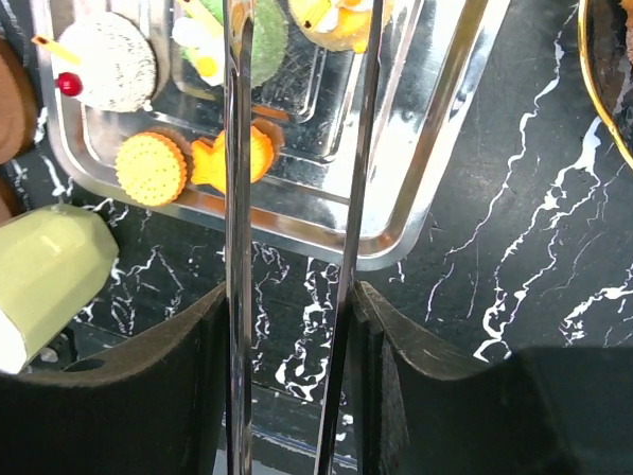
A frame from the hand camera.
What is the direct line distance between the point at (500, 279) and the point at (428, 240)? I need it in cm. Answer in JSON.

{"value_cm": 6}

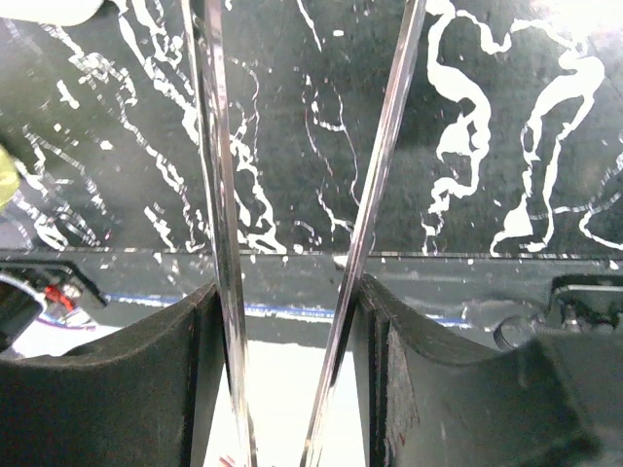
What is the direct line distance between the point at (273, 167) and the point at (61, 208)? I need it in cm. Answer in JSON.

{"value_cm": 20}

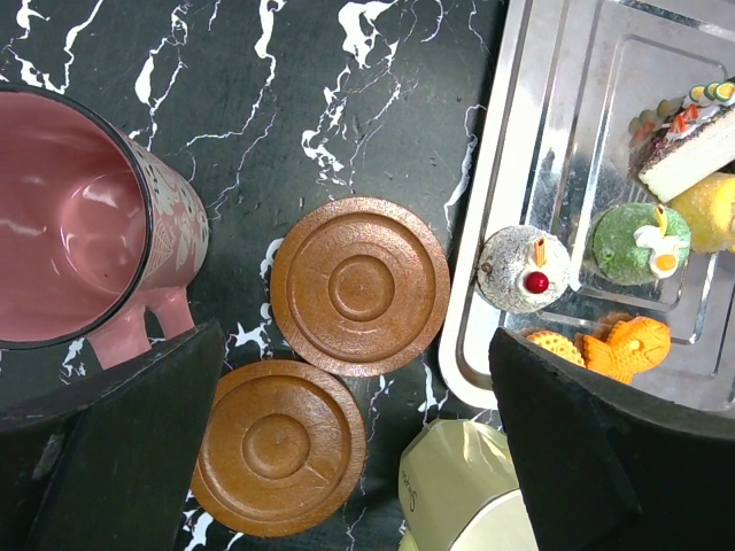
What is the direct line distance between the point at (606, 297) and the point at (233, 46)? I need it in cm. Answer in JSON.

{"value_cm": 29}

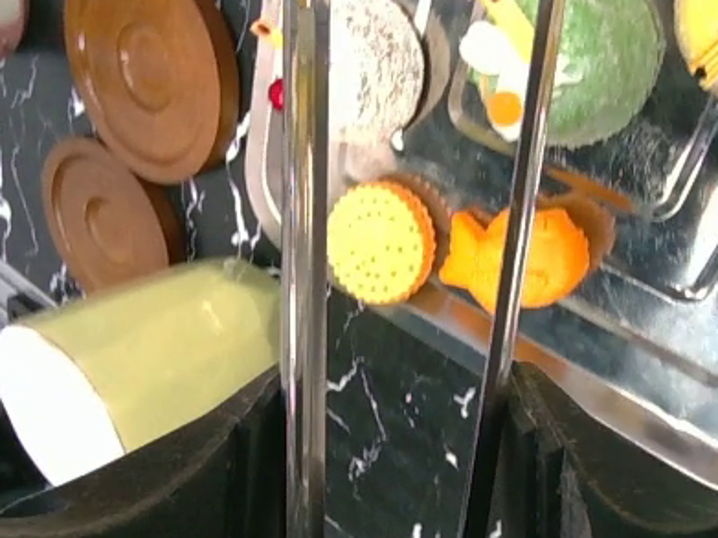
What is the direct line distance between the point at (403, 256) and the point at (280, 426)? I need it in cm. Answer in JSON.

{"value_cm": 17}

